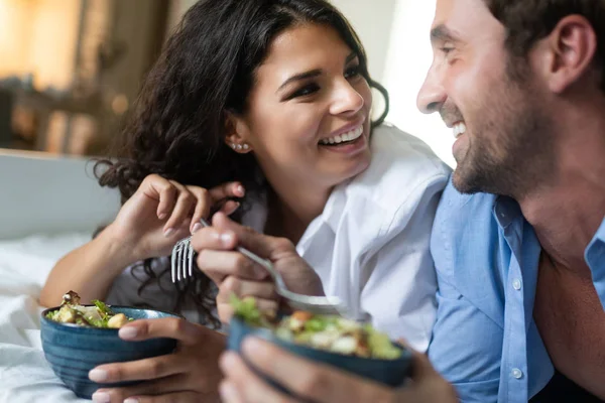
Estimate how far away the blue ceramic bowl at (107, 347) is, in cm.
94.7
